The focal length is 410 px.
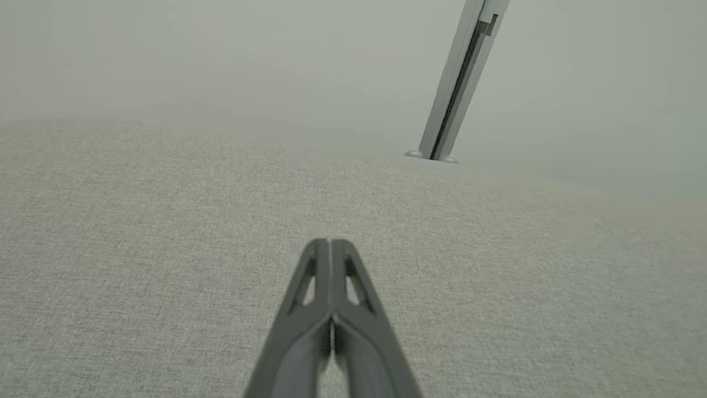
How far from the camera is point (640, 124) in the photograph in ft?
2.713

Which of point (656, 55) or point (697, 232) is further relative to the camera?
point (656, 55)

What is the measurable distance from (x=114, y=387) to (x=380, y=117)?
690 mm

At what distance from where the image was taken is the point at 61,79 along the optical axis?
730 mm

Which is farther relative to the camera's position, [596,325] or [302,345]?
[596,325]

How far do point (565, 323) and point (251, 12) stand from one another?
26.09 inches

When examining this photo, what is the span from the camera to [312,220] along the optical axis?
319 millimetres

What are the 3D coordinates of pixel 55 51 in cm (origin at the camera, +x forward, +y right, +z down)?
(70.6, -53.2, -26.4)

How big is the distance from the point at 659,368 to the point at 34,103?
3.257 ft

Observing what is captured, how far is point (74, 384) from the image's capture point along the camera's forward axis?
7.04 inches

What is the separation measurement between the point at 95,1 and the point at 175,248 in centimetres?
62.9

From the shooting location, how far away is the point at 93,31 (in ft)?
2.274

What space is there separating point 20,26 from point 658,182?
4.248 feet

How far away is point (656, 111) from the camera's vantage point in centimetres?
81.3

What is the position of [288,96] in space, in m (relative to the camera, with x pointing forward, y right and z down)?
(0.772, -0.121, -0.193)

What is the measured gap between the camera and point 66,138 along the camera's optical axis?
1.256 ft

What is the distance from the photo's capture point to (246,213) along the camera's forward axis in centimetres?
31.2

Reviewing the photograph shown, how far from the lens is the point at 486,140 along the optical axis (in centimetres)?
83.7

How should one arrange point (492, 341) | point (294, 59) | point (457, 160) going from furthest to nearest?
point (457, 160) > point (294, 59) > point (492, 341)

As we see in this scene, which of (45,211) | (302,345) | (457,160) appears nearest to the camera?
(302,345)

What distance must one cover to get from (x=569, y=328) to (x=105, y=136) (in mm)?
440

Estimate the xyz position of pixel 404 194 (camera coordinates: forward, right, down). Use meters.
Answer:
(0.389, 0.049, -0.004)

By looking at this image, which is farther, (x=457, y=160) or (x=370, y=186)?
(x=457, y=160)
